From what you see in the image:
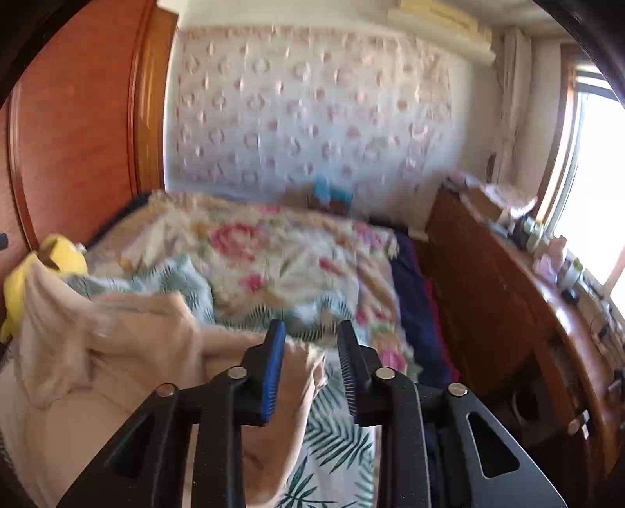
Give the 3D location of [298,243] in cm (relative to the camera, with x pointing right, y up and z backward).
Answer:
(-5.8, 4.7, -104.7)

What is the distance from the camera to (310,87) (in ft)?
4.926

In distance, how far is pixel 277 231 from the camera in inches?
43.22

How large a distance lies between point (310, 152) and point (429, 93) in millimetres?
1100

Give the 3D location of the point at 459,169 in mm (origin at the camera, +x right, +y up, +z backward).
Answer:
(1257, 745, -1714)

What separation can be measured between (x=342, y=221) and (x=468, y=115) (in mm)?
1524

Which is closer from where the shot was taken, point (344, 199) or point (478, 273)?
point (478, 273)

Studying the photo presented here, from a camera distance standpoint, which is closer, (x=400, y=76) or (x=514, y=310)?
(x=514, y=310)

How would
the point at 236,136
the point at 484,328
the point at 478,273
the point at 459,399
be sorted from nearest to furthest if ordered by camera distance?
the point at 459,399
the point at 484,328
the point at 478,273
the point at 236,136

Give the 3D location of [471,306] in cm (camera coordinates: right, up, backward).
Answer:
(95.5, -30.0, -119.5)

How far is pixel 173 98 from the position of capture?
1515 millimetres

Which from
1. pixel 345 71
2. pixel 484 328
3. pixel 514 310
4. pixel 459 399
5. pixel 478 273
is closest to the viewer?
pixel 459 399

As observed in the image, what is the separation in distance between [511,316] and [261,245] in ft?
4.087

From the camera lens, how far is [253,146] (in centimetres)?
176.6

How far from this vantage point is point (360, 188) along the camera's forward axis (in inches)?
74.62

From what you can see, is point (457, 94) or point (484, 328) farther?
point (457, 94)

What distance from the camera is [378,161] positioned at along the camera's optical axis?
5.796 feet

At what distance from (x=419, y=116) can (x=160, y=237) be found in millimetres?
1884

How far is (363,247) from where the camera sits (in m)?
1.106

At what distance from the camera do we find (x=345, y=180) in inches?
73.97

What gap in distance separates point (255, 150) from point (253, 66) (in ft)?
2.365

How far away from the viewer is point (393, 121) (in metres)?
1.577

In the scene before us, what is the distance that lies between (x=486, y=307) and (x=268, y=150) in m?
1.864
